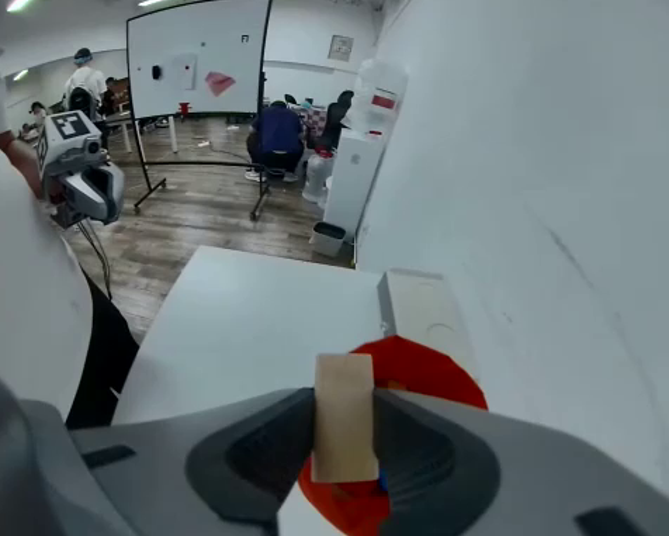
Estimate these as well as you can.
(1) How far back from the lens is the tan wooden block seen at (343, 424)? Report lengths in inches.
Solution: About 3.9 inches.
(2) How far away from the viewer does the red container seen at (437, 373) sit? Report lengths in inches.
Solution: The red container seen at (437, 373) sits about 6.7 inches away.
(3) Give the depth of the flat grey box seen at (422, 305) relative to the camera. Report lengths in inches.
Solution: About 14.7 inches.
